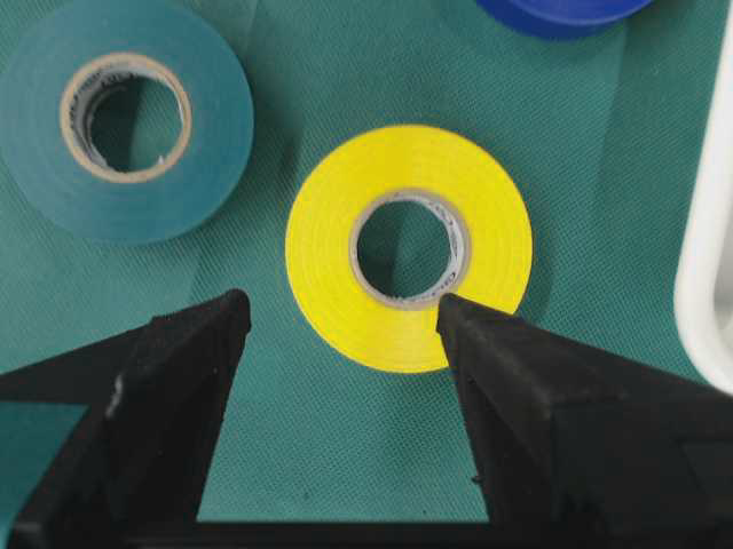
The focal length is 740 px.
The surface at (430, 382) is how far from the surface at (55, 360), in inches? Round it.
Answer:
Just about 6 inches.
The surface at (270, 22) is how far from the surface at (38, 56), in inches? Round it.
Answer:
Just about 3 inches.
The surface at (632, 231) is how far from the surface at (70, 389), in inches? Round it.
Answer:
Just about 8 inches.
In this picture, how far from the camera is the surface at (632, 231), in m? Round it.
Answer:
Looks like 0.24 meters.
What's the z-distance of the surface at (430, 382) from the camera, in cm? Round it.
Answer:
Looks like 24 centimeters.
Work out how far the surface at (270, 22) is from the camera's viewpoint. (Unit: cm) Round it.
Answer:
Looks like 23 centimeters.
